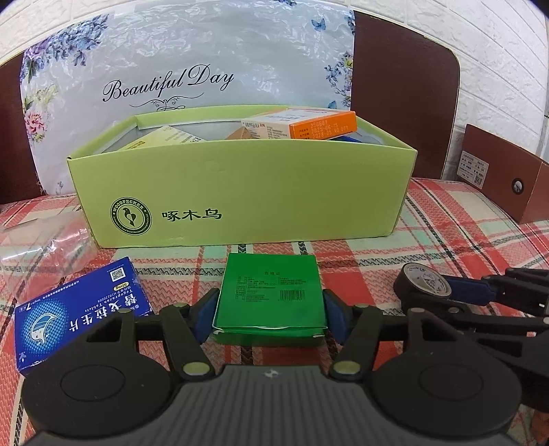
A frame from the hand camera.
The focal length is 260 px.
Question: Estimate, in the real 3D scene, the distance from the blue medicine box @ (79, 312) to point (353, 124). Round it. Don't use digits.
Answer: Twenty-five centimetres

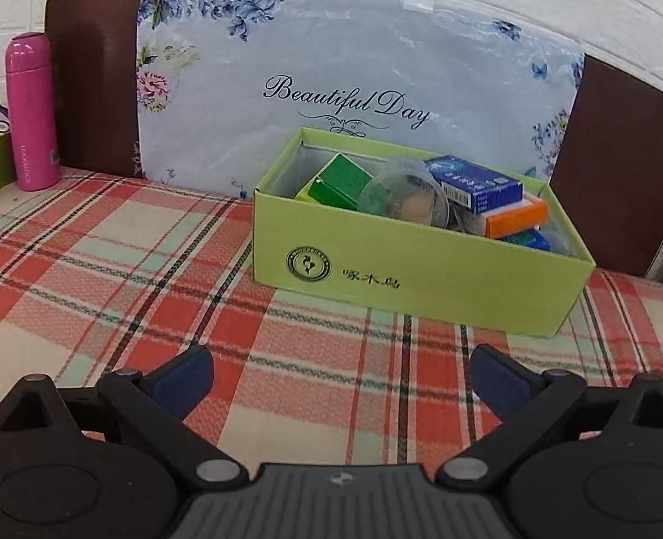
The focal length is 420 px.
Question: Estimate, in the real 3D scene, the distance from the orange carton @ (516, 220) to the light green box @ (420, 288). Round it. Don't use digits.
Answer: Ten centimetres

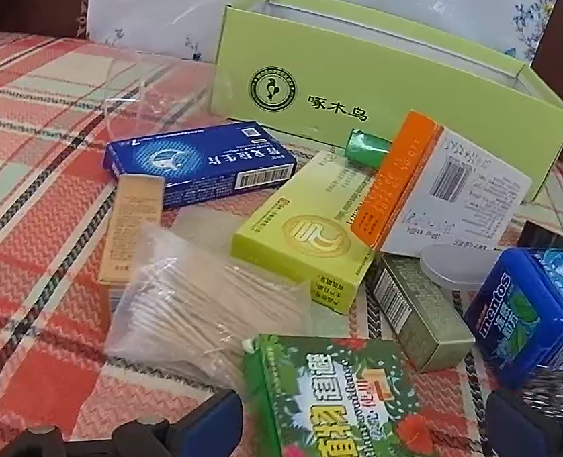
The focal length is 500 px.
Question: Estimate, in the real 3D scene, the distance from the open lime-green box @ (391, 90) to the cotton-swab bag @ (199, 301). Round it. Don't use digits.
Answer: Twenty-three centimetres

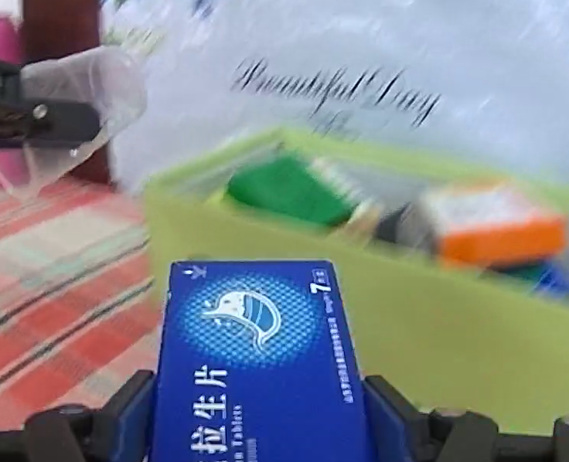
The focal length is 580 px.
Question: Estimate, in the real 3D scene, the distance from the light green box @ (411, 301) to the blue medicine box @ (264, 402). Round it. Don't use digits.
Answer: Sixteen centimetres

